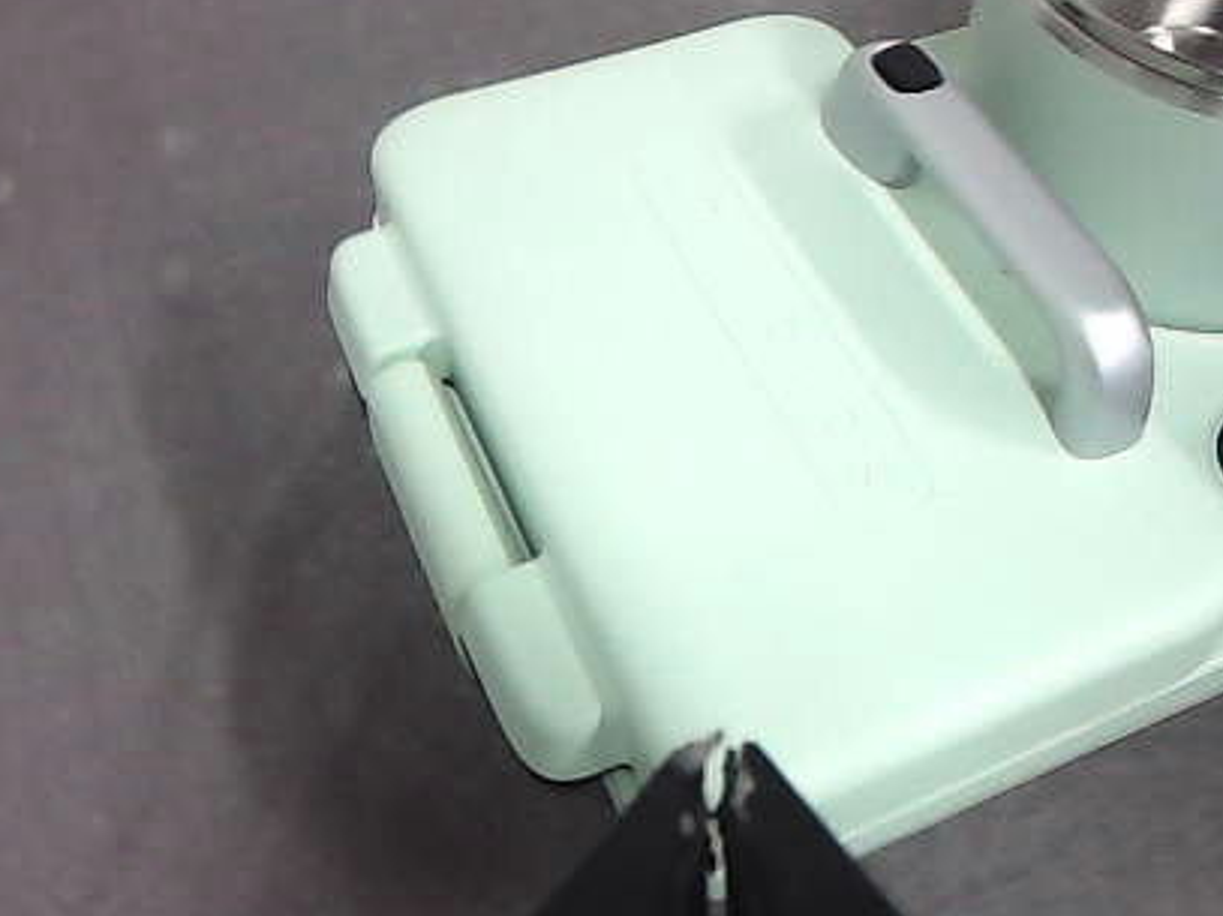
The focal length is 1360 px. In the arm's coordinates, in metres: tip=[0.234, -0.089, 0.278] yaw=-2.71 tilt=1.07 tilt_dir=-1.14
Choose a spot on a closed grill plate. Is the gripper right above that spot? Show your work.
Closed grill plate: pixel (785, 385)
Where the gripper would land: below the picture
Gap right in the picture ~ 0.018 m
Gap up in the picture ~ 0.197 m
Picture right, in the arm's axes = (cos(yaw), sin(yaw)) = (cos(-2.71), sin(-2.71)) = (-0.908, -0.418)
Picture up, in the arm's axes = (-sin(yaw), cos(yaw)) = (0.418, -0.908)
Move = gap right * picture right + gap up * picture up = 0.018 * (-0.908, -0.418) + 0.197 * (0.418, -0.908) = (0.066, -0.186) m
New position = tip + move = (0.234, -0.089) + (0.066, -0.186) = (0.300, -0.275) m
Length of the move = sqrt(0.066**2 + (-0.186)**2) = 0.197 m
Lined up (within 0.02 m)? 0.197 >= 0.02, so no
